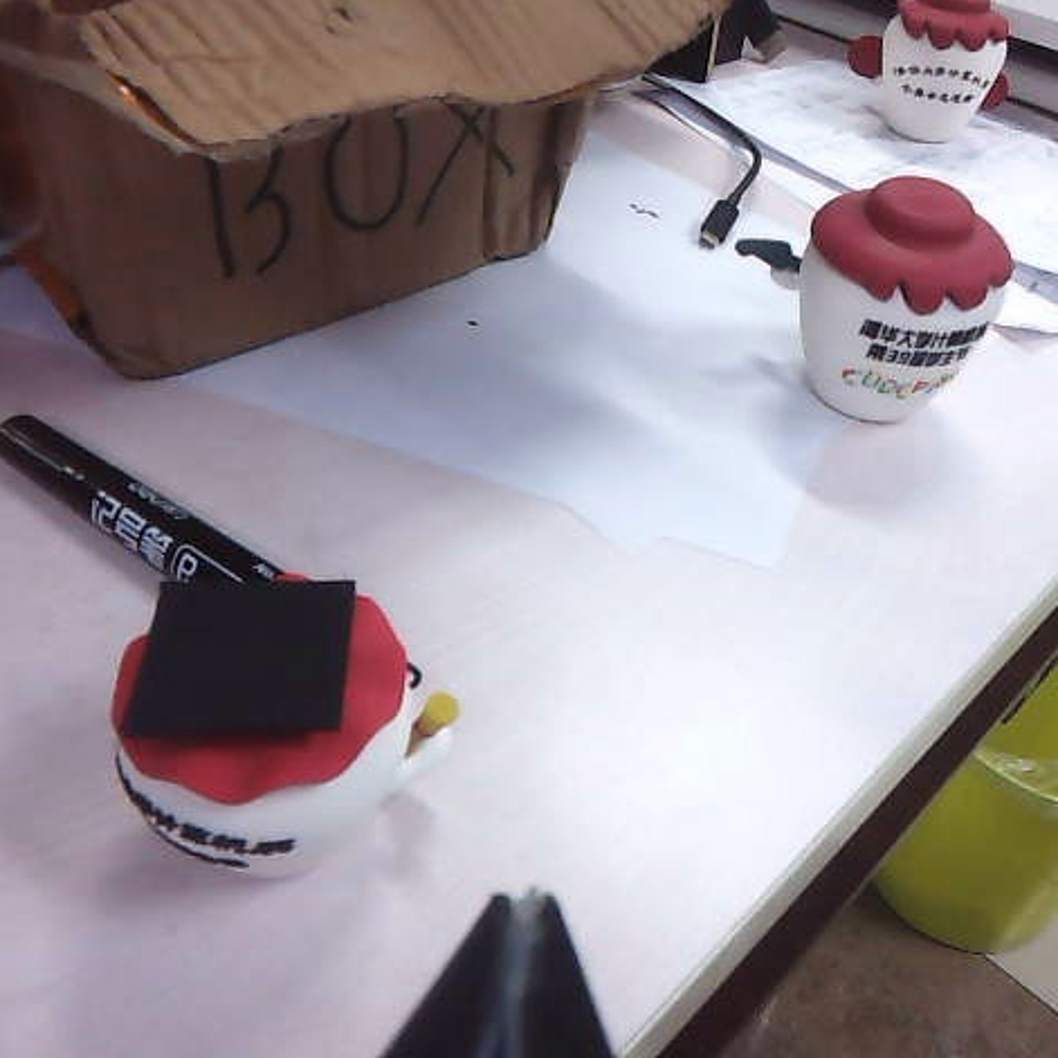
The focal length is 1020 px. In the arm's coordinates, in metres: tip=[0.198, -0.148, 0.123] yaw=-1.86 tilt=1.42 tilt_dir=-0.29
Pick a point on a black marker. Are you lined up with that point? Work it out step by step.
Black marker: at (176, 542)
Going straight down, the gripper lands: below the picture
Error right in the picture ≈ -0.100 m
Error up in the picture ≈ 0.146 m
Picture right, in the arm's axes = (cos(yaw), sin(yaw)) = (cos(-1.86), sin(-1.86)) = (-0.285, -0.958)
Picture up, in the arm's axes = (-sin(yaw), cos(yaw)) = (0.958, -0.285)
Move = error right × picture right + error up × picture up = -0.100 × (-0.285, -0.958) + 0.146 × (0.958, -0.285) = (0.168, 0.054) m
New position = tip + move = (0.198, -0.148) + (0.168, 0.054) = (0.366, -0.094) m
Length of the move = √(0.168² + 0.054²) = 0.176 m
Lined up (within 0.02 m)? 0.176 ≥ 0.02, so no
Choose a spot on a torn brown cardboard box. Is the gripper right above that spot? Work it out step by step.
Torn brown cardboard box: at (183, 221)
Going straight down, the gripper lands: below the picture
Error right in the picture ≈ -0.123 m
Error up in the picture ≈ 0.237 m
Picture right, in the arm's axes = (cos(yaw), sin(yaw)) = (cos(-1.86), sin(-1.86)) = (-0.285, -0.958)
Picture up, in the arm's axes = (-sin(yaw), cos(yaw)) = (0.958, -0.285)
Move = error right × picture right + error up × picture up = -0.123 × (-0.285, -0.958) + 0.237 × (0.958, -0.285) = (0.262, 0.050) m
New position = tip + move = (0.198, -0.148) + (0.262, 0.050) = (0.460, -0.098) m
Length of the move = √(0.262² + 0.050²) = 0.267 m
Lined up (within 0.02 m)? 0.267 ≥ 0.02, so no
